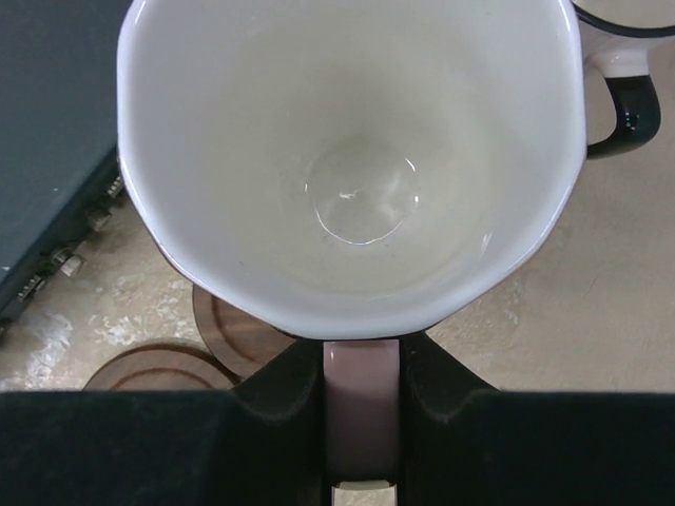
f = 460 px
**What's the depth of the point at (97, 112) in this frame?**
Approx. 18.1 cm

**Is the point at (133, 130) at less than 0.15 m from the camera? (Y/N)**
Y

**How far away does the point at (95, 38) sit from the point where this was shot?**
Approx. 17.9 cm

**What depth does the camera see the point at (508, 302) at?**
Approx. 23.5 cm

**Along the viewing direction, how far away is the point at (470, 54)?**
Approx. 9.9 cm

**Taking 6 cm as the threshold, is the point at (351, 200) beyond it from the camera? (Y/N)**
Y

